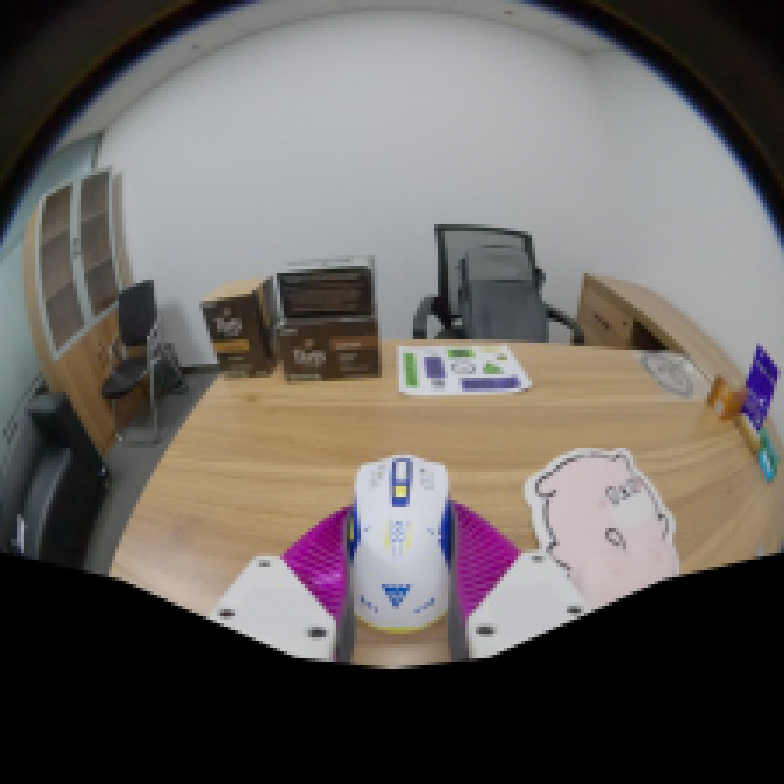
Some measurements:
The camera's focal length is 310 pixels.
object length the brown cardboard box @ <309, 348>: 15.3 cm
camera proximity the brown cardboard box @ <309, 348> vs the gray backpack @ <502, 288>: the brown cardboard box
